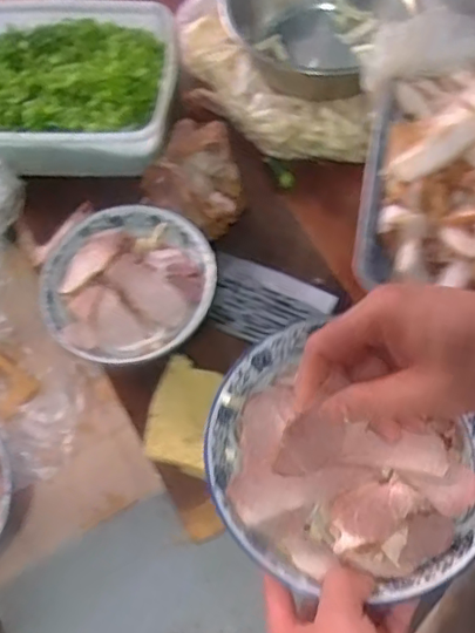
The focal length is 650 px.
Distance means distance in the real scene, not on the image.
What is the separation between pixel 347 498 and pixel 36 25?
0.711 m

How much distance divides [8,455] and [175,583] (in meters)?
0.872

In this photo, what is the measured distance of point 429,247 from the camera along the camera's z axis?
63.1 centimetres

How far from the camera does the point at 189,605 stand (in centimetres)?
142.5

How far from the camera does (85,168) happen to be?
788 millimetres

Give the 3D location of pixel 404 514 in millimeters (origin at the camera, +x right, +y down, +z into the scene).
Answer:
(111, 132, 433)

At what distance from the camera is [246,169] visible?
2.568ft

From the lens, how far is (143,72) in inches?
31.76

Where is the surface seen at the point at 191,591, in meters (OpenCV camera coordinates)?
(-0.102, 0.616, 1.428)

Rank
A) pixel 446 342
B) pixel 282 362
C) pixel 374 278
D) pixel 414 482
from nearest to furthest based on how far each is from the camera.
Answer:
pixel 446 342 → pixel 414 482 → pixel 282 362 → pixel 374 278

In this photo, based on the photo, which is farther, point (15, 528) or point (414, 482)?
point (15, 528)

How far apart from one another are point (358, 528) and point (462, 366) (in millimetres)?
152

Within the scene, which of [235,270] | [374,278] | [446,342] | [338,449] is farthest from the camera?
[235,270]

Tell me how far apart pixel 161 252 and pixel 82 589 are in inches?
38.46

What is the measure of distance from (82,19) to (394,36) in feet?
1.343

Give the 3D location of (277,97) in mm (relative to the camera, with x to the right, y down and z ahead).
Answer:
(49, -269, 830)

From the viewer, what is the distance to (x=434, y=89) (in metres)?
0.693

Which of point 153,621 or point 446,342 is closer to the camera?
point 446,342

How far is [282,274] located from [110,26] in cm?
39.3

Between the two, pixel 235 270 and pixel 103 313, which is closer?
pixel 103 313

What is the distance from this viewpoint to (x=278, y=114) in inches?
31.85

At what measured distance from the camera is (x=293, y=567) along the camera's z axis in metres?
0.435

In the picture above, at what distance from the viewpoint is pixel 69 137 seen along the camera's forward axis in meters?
0.756
